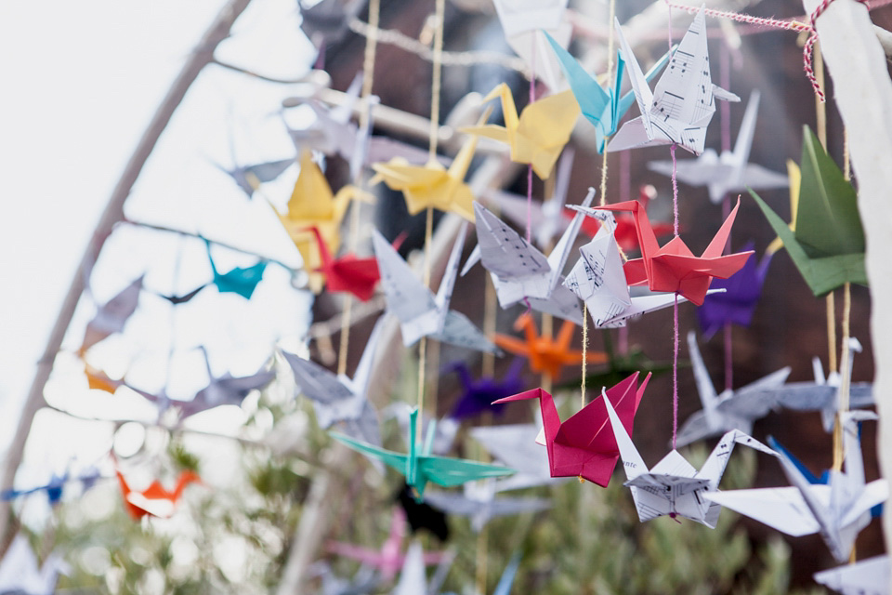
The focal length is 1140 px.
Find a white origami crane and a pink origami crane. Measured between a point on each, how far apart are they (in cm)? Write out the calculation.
White origami crane: pixel (817, 500), depth ≈ 66.2 cm
Pink origami crane: pixel (586, 431), depth ≈ 62.8 cm
Gap in the image plane ≈ 14.5 cm
Depth gap = 66.2 - 62.8 = 3.4 cm
Distance = sqrt(gap in the image plane^2 + depth gap^2) = sqrt(14.5^2 + 3.4^2) = 14.9 cm
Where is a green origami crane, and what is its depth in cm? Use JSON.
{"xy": [426, 461], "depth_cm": 75.8}
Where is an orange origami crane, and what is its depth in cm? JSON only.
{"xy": [679, 257], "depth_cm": 61.0}
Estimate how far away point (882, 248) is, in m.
0.564
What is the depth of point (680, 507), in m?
0.615
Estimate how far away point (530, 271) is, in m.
0.682
